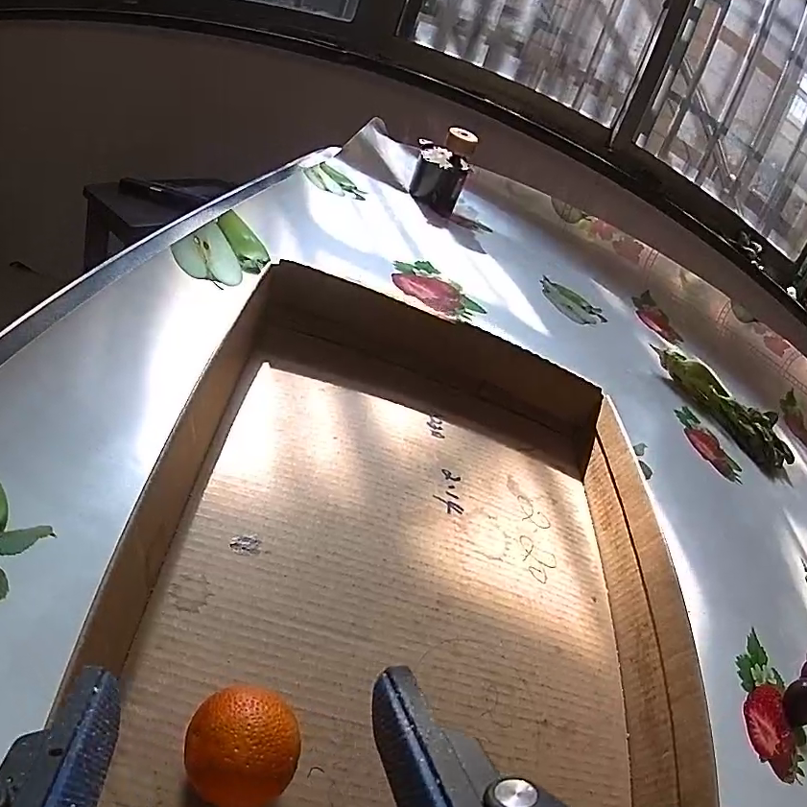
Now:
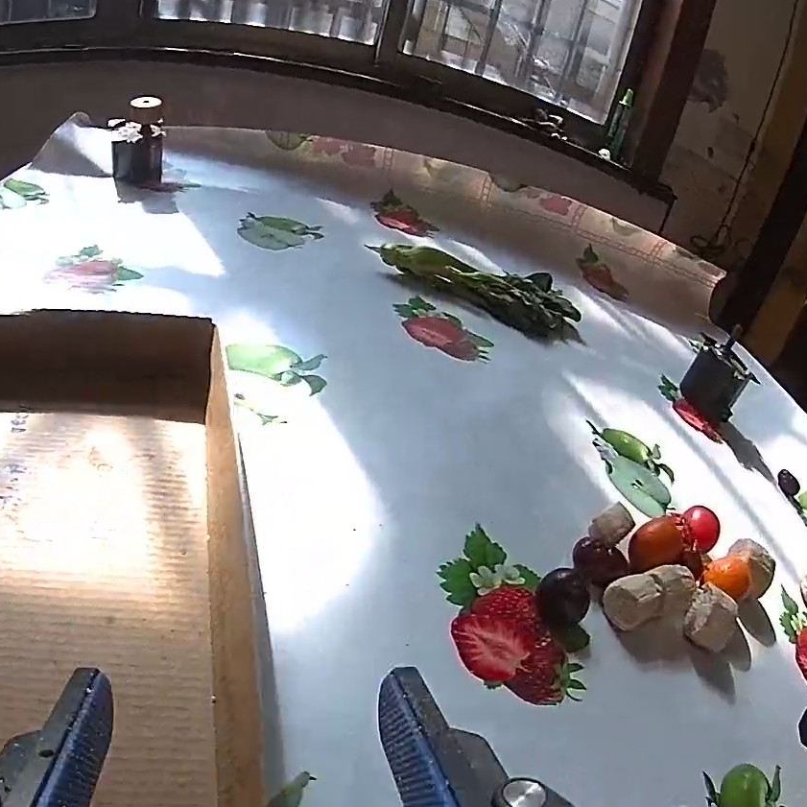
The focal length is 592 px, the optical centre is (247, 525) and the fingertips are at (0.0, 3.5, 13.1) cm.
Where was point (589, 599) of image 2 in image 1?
out of view
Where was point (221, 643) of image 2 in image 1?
[646, 691]
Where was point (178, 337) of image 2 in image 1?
[565, 391]
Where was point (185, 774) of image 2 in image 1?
[614, 800]
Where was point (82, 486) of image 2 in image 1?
[510, 512]
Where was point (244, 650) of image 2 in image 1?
[686, 698]
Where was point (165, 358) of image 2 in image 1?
[544, 406]
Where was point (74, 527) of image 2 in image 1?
[513, 551]
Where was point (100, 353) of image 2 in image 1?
[491, 380]
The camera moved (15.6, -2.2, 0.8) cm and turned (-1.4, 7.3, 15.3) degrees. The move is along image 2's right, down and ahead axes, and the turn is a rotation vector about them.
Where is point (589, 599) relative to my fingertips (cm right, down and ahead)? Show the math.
Match in image 1: out of view, so can't triangulate
Estimated depth ~ 23.9 cm
Right of the camera ~ 15.8 cm
Down from the camera ~ 3.4 cm
From the fingertips = (right, down, depth) - fingertips = (15.8, 3.4, 23.9) - (0.0, 3.5, 13.1) = (15.8, -0.1, 10.8) cm
Between the fingers? no
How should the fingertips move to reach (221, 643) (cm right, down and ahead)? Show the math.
Match in image 1: (646, 691)
Lens distortion: too large to triangulate
Estimated depth ~ 20.8 cm
Right of the camera = (x - centre x) * depth / focal length = (221 - 247) * 20.8 / 592 = -0.9 cm
Down from the camera = (y - centre y) * depth / focal length = (643 - 525) * 20.8 / 592 = 4.1 cm
From the fingertips = (right, down, depth) - fingertips = (-0.9, 4.1, 20.8) - (0.0, 3.5, 13.1) = (-0.9, 0.6, 7.7) cm
Between the fingers? no
